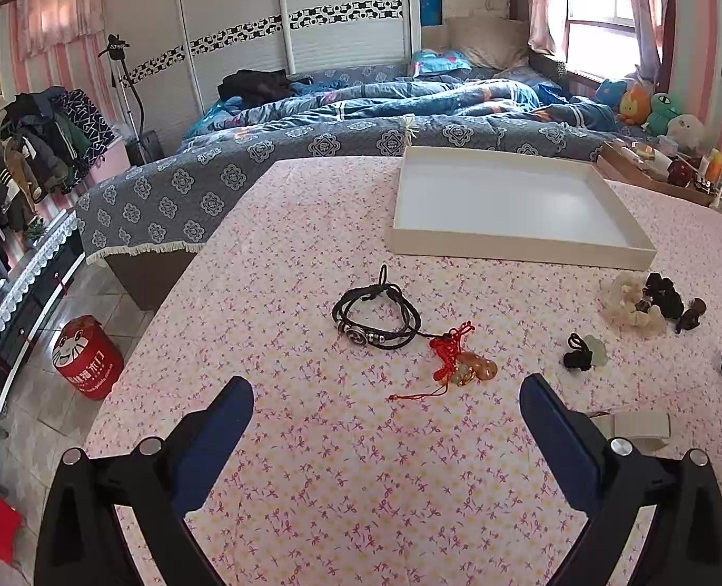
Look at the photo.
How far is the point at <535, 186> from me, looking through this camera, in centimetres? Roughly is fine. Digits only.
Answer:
43
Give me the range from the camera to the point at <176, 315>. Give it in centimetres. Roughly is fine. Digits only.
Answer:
32
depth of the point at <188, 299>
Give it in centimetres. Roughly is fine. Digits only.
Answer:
34
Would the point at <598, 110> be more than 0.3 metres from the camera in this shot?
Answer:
yes
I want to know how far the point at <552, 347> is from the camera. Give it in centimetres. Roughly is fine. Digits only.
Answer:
25
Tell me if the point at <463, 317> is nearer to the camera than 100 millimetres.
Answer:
no
